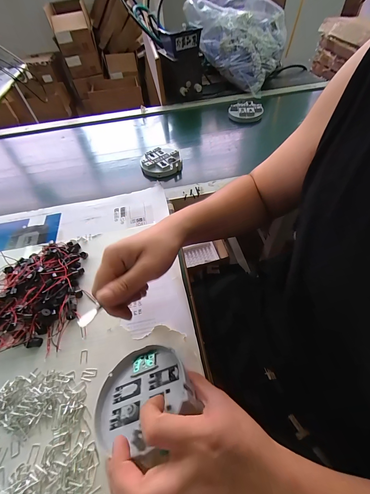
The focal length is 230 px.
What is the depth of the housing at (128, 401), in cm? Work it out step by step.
Edges: (180, 359), (105, 455)
Physical size ≈ 12.9 cm
Apparent size = √((180 − 105)² + (455 − 359)²) = 122 px
Distance from the camera = focal length × physical size / apparent size = 230 × 12.9 / 122 = 24.3 cm
